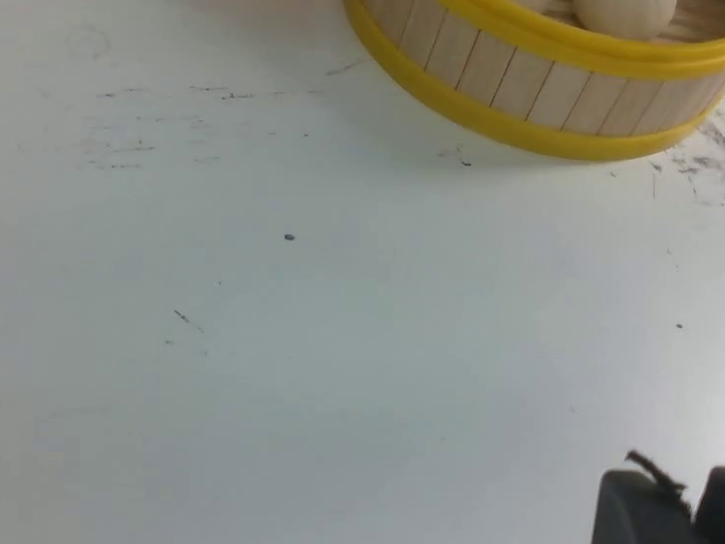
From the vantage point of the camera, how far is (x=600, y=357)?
14.71 inches

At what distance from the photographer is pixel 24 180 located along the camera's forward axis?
14.20 inches

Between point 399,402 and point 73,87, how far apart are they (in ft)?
0.67

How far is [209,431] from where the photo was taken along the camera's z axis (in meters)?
0.31

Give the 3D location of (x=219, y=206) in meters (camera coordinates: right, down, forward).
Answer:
(-0.061, -0.028, 0.376)

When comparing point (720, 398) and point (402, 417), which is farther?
point (720, 398)

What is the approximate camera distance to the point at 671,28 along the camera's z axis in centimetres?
48.7

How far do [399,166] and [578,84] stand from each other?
0.289 ft

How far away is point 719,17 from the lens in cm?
49.9

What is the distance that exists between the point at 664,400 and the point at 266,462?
0.557 feet

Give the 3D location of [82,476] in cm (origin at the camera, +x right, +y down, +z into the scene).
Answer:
(-9.4, 6.8, 29.1)

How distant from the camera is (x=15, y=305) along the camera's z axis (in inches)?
12.78

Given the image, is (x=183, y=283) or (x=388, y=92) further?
(x=388, y=92)

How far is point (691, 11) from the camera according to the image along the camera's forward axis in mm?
501

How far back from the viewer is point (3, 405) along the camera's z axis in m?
0.30

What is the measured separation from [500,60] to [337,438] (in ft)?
0.63
